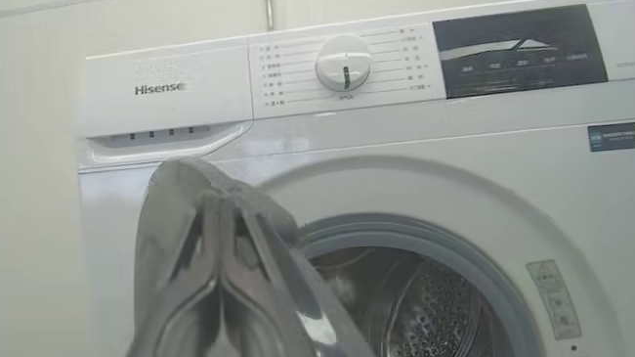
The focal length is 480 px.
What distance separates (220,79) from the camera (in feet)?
1.452

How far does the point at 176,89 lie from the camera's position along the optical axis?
0.442m

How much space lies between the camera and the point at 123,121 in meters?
0.436

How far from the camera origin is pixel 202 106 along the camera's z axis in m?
0.439
